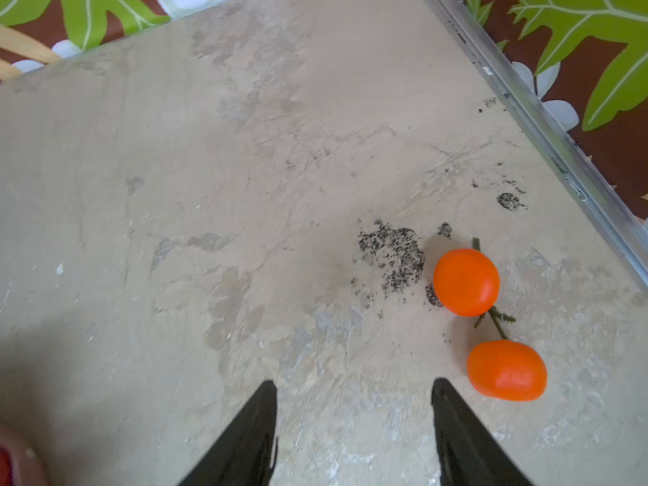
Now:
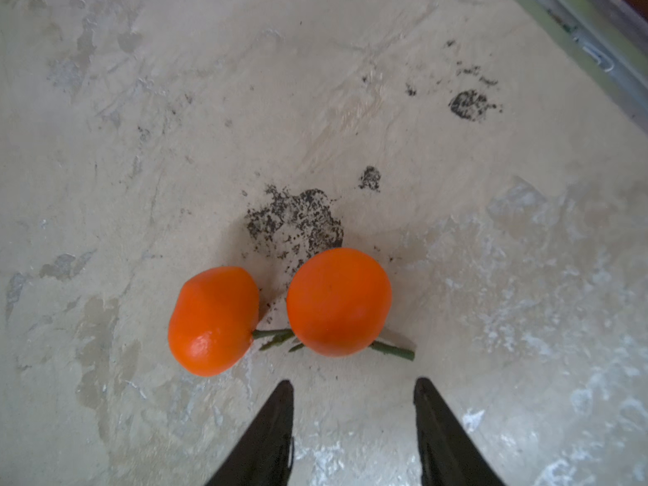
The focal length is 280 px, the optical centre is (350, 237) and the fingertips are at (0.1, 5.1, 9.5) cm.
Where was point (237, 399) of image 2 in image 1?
[336, 358]
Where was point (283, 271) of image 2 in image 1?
[381, 276]
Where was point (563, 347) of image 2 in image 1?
[556, 354]
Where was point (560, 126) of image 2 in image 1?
[559, 225]
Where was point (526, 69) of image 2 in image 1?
[542, 189]
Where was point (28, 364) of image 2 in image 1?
[164, 309]
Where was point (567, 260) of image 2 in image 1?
[560, 302]
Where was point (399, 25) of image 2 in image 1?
[470, 145]
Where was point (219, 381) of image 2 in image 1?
[325, 343]
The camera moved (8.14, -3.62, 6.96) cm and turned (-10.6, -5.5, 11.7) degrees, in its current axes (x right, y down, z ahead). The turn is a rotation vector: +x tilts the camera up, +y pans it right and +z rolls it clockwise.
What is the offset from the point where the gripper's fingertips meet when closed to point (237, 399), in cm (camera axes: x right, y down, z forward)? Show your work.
In image 1: (336, 358)
Lens distortion: small
Corrected for the turn = (336, 358) rotated by (10.6, 5.5, -11.7) degrees = (381, 299)
Disparity in x = 381 - 237 = 144 px
Pixels from centre = 381 - 350 = 31 px
Depth = (focal length * move right - pixels from centre * move ahead) / disparity = (280 * 8.14 - 31 * 6.96) / 144 = (2279.2 - 215.76) / 144 = 2063.44 / 144 = 14.3 cm
Right of the camera ~ -5.8 cm
Down from the camera ~ 7.7 cm
From the fingertips = (right, down, depth) - fingertips = (-5.8, 7.7, 14.3) - (0.1, 5.1, 9.5) = (-5.9, 2.6, 4.8) cm
Between the fingers? no
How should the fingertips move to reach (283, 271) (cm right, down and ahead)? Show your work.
In image 1: (381, 276)
Lens distortion: small
Corrected for the turn = (381, 276) rotated by (10.6, 5.5, -11.7) degrees = (410, 215)
Disparity in x = 410 - 283 = 127 px
Pixels from centre = 410 - 350 = 60 px
Depth = (focal length * move right - pixels from centre * move ahead) / disparity = (280 * 8.14 - 60 * 6.96) / 127 = (2279.2 - 417.6) / 127 = 1861.6 / 127 = 14.7 cm
Right of the camera ~ -3.5 cm
Down from the camera ~ 1.6 cm
From the fingertips = (right, down, depth) - fingertips = (-3.5, 1.6, 14.7) - (0.1, 5.1, 9.5) = (-3.6, -3.5, 5.2) cm
Between the fingers? no
